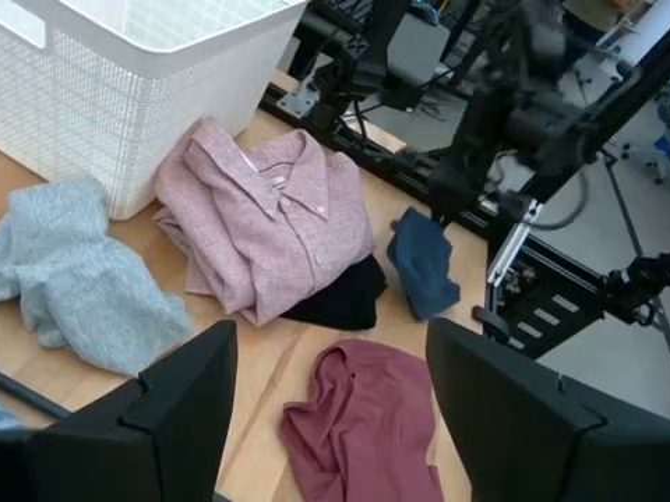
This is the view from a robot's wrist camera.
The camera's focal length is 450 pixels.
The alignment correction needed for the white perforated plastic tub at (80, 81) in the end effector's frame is 0.19 m left and 0.06 m up.
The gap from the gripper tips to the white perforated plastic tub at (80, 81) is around 0.38 m.
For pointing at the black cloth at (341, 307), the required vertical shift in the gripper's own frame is down.
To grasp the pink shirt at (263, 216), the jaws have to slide left.
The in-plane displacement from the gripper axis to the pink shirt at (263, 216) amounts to 0.04 m left and 0.07 m down.
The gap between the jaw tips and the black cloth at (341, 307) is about 0.42 m.
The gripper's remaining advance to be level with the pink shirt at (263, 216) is 0.37 m.
